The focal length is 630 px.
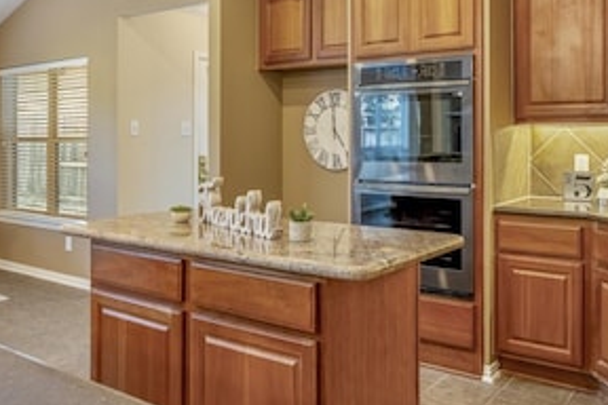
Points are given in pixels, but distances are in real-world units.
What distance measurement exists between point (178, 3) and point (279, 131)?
48.7 inches

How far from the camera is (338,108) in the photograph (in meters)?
4.49

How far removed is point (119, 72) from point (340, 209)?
7.09 ft

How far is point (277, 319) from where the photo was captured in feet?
6.93

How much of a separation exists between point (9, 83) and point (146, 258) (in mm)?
4680

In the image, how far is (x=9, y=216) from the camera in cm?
623

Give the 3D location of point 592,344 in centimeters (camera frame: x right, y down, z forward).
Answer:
(144, 70, 322)

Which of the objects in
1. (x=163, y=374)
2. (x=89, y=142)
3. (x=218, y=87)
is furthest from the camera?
(x=89, y=142)

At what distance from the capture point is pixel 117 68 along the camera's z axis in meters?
5.11

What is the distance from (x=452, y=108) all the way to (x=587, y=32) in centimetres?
81

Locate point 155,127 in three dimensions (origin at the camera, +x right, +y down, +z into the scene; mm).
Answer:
(-1282, -667, 5404)

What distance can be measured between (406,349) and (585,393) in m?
1.45

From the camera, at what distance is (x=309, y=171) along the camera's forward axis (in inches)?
187

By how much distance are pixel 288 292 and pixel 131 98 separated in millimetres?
3612

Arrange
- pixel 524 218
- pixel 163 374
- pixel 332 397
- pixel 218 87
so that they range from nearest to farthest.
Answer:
pixel 332 397 → pixel 163 374 → pixel 524 218 → pixel 218 87

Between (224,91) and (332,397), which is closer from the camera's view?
(332,397)

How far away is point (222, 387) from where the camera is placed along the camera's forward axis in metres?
2.29

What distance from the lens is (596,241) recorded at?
3108mm

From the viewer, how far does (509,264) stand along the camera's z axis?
3.39 m

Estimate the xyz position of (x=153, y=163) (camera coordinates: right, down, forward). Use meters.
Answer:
(-1.30, -0.36, 5.42)

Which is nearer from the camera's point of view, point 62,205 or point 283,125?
point 283,125

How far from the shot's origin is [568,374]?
334cm

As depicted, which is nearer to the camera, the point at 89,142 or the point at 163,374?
the point at 163,374
